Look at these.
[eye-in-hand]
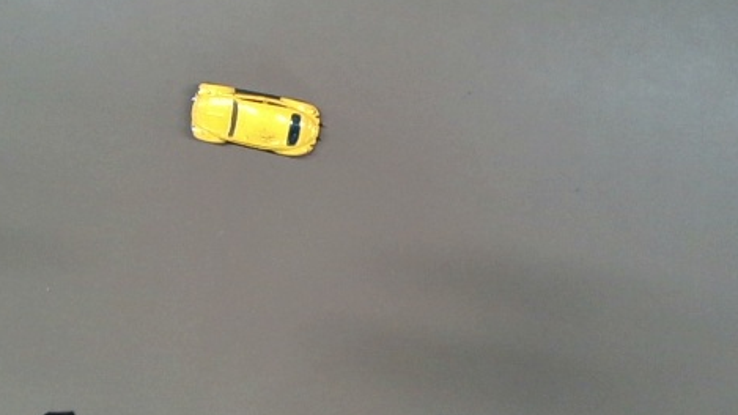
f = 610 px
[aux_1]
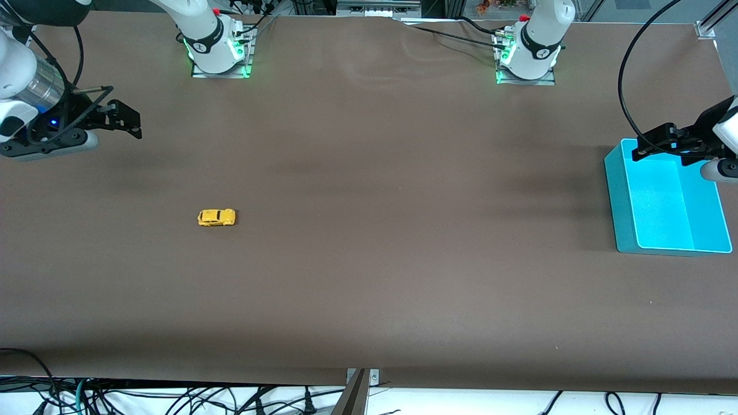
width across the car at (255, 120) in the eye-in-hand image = 1.8 in
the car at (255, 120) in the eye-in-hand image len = 4.3 in
